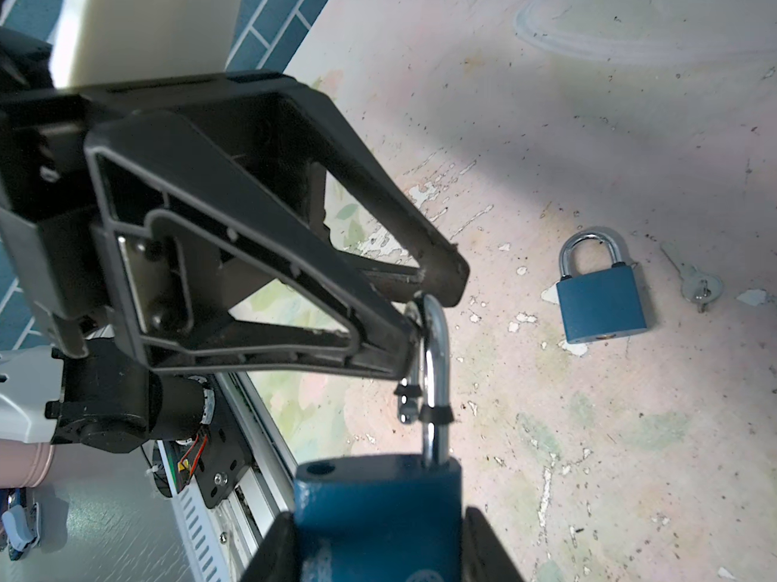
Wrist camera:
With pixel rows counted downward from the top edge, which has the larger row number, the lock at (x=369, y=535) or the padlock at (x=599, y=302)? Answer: The lock.
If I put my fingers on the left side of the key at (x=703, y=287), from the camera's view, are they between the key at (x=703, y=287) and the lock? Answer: Yes.
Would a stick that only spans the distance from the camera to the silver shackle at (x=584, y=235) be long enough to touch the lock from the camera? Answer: Yes.
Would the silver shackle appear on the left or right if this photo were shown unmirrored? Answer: Right.
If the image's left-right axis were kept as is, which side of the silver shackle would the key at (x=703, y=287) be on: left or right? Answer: Right.
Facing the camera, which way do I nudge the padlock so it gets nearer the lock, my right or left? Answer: Right.
